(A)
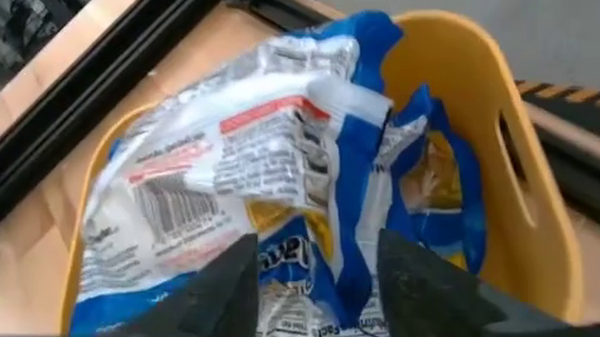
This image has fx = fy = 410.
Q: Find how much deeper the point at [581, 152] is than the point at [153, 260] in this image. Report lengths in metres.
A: 0.051 m
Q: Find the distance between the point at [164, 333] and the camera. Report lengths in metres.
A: 0.055 m
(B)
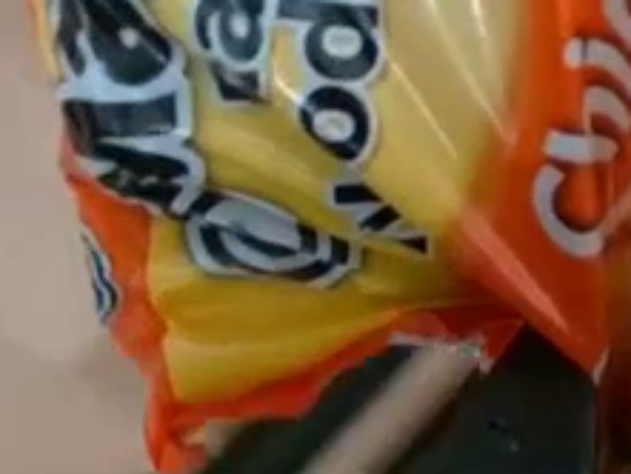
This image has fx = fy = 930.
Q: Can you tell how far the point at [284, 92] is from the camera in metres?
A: 0.082 m
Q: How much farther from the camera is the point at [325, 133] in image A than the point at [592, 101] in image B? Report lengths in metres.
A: 0.063 m
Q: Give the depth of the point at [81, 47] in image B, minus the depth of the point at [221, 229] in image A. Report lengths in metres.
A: -0.053 m
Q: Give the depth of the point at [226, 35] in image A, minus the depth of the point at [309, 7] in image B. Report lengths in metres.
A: 0.275 m
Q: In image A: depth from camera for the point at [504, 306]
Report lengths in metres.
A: 0.066 m
